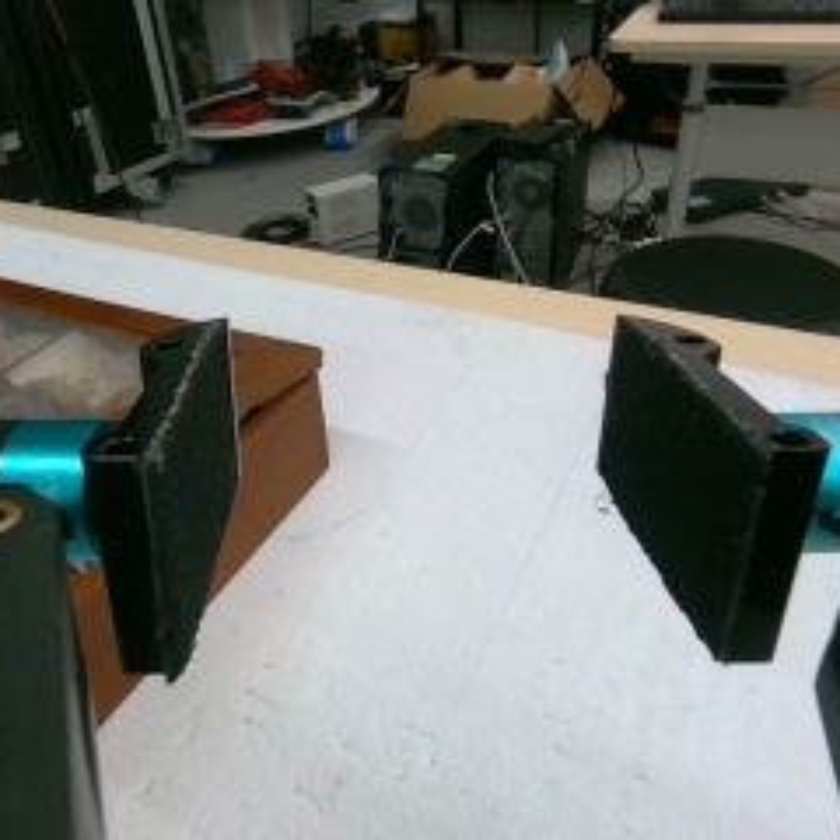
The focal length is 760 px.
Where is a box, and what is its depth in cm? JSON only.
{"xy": [491, 89], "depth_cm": 234.6}
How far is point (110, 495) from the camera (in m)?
0.077
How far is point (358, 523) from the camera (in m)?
0.316
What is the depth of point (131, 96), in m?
2.322
